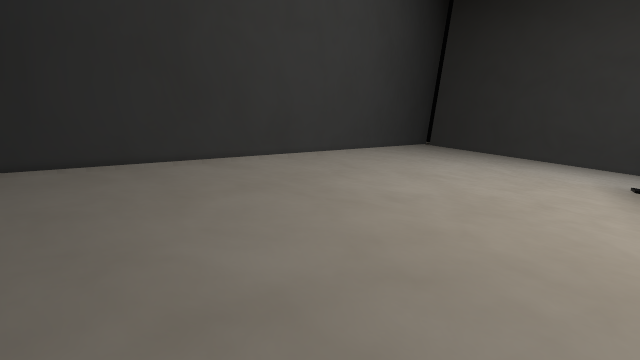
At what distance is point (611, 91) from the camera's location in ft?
15.63

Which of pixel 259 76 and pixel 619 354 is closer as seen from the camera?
pixel 619 354

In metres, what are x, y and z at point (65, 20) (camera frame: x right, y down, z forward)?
(-0.940, -0.589, 1.430)

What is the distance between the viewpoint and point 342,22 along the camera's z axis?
3167mm

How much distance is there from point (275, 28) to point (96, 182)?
1.54 metres

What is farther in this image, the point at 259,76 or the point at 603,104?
the point at 603,104

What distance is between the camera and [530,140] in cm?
525.5

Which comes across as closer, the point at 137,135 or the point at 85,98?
the point at 85,98

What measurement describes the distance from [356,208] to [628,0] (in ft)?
17.18

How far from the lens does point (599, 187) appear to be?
3.03 meters

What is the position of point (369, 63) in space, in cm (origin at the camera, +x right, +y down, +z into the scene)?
(48.1, -113.2, 376.1)

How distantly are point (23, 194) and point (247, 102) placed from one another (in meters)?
1.40

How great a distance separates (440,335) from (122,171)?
1.43 m

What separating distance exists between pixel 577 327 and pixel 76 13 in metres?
1.82

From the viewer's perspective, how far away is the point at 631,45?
182.15 inches

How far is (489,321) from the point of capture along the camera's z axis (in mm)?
716

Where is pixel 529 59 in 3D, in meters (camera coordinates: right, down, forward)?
(2.798, -1.609, 5.167)

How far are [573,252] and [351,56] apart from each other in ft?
8.58

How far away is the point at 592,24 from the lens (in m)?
4.79

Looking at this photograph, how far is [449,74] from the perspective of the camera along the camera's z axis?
5694 millimetres

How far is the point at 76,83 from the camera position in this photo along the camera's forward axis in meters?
1.50

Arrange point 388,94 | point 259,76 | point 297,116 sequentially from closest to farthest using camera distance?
point 259,76 → point 297,116 → point 388,94

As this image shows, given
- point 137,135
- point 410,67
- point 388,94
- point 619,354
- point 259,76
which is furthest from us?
point 410,67
